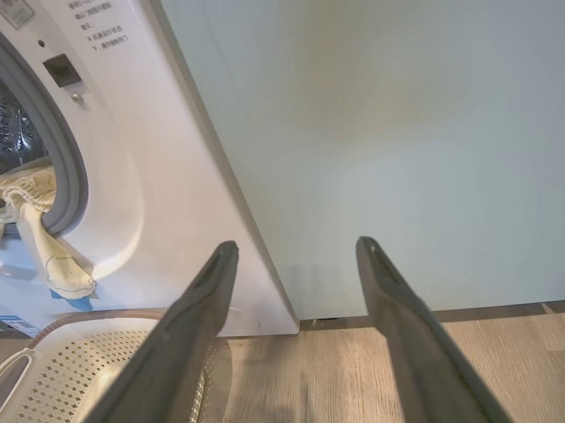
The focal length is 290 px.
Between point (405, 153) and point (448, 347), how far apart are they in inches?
7.98

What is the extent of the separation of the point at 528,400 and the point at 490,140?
15.82 inches

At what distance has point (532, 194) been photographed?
0.25 meters

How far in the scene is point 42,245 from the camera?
1.192 feet

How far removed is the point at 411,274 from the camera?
35.0cm

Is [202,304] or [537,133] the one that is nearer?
[202,304]

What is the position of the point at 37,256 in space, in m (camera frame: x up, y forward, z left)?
(-0.057, 0.369, 0.310)

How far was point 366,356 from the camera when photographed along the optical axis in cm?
46.4

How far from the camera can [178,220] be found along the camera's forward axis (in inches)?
12.41

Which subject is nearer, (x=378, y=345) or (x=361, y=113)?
(x=361, y=113)

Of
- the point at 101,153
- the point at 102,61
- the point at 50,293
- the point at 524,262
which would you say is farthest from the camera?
the point at 50,293

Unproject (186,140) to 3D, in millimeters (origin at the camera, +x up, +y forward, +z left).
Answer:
(60, 247, 80)

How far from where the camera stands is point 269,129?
232mm

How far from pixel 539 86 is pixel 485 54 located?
5.2cm

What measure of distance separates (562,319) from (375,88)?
1.723 feet

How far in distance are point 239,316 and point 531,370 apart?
1.483ft

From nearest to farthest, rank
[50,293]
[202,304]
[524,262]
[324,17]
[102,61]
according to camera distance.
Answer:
1. [202,304]
2. [324,17]
3. [102,61]
4. [524,262]
5. [50,293]

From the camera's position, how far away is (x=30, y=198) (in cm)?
35.7

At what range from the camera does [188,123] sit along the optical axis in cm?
23.5

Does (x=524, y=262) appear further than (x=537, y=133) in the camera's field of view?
Yes

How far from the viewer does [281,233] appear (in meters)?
0.32

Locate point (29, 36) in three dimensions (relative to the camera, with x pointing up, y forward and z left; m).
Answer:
(0.134, 0.216, 0.194)

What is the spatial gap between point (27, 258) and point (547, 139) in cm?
64.3
